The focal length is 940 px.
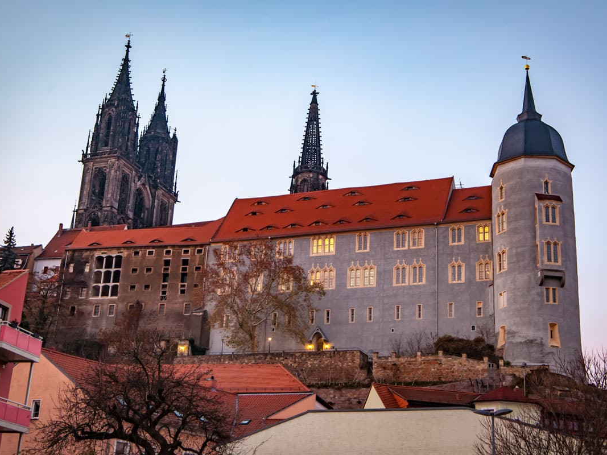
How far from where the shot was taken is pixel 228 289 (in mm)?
77029

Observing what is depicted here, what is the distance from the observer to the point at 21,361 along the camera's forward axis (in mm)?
33013

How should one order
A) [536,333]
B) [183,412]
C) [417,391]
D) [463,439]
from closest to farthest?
[183,412]
[463,439]
[417,391]
[536,333]

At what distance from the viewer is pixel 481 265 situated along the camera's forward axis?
7425cm

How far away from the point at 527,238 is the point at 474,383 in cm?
1285

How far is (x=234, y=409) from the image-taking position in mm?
47458

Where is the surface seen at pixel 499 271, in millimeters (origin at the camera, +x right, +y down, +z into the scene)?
(14917, 3361, 71365)

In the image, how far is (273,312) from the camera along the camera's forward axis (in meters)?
77.4

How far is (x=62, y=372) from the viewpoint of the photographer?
4140 cm

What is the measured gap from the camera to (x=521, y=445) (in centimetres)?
3776

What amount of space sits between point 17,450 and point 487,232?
51092 mm

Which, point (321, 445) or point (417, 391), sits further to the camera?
point (417, 391)

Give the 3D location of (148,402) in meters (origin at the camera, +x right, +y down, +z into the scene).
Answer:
(-5.07, 5.73, 30.73)

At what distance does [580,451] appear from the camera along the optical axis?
33.8 m

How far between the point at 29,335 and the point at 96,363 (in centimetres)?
844

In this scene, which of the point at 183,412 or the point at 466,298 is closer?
the point at 183,412

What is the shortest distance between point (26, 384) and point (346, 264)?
42.0 meters

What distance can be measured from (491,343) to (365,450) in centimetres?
3184

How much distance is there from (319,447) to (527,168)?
37.4m

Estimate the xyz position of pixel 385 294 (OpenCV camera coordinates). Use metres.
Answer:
(6.70, 5.52, 76.73)

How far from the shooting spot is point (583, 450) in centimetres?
3474

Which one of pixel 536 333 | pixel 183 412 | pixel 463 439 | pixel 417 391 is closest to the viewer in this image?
pixel 183 412
